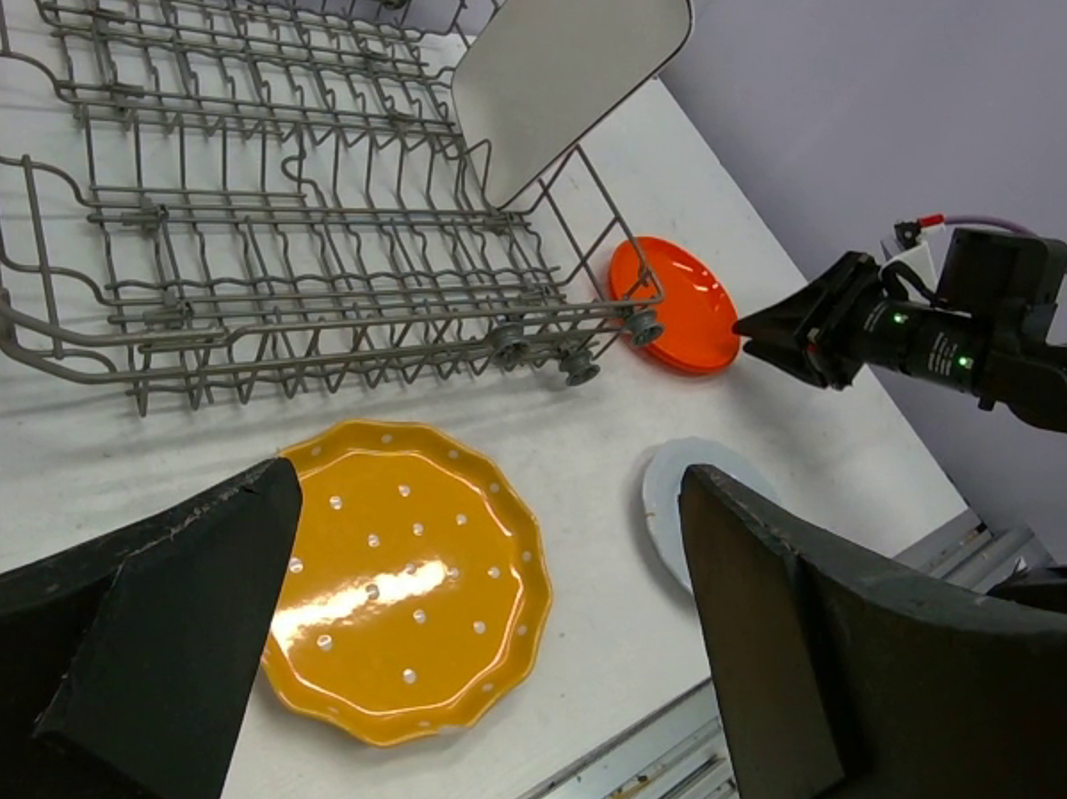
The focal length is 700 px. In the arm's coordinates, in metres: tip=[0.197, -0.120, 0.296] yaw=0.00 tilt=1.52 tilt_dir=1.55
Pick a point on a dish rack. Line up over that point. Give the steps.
Dish rack: pixel (252, 214)
Where the gripper would land: (258, 723)
Error right in the picture ≈ -0.081 m
Error up in the picture ≈ 0.344 m
Picture right, in the arm's axes = (cos(yaw), sin(yaw)) = (cos(0.00), sin(0.00)) = (1.000, 0.000)
Picture up, in the arm's axes = (-sin(yaw), cos(yaw)) = (0.000, 1.000)
Move = error right * picture right + error up * picture up = -0.081 * (1.000, 0.000) + 0.344 * (0.000, 1.000) = (-0.081, 0.344) m
New position = tip + move = (0.197, -0.120) + (-0.081, 0.344) = (0.116, 0.224) m
Length of the move = sqrt((-0.081)^2 + 0.344^2) = 0.353 m
Lined up to begin with (within 0.02 m)? 0.353 >= 0.02, so no
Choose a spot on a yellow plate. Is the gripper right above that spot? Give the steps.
Yellow plate: pixel (414, 598)
Where the gripper would land: (258, 723)
Error right in the picture ≈ 0.074 m
Error up in the picture ≈ 0.076 m
Picture right, in the arm's axes = (cos(yaw), sin(yaw)) = (cos(0.00), sin(0.00)) = (1.000, 0.000)
Picture up, in the arm's axes = (-sin(yaw), cos(yaw)) = (0.000, 1.000)
Move = error right * picture right + error up * picture up = 0.074 * (1.000, 0.000) + 0.076 * (0.000, 1.000) = (0.074, 0.076) m
New position = tip + move = (0.197, -0.120) + (0.074, 0.076) = (0.271, -0.044) m
Length of the move = sqrt(0.074^2 + 0.076^2) = 0.106 m
Lined up (within 0.02 m)? 0.106 >= 0.02, so no
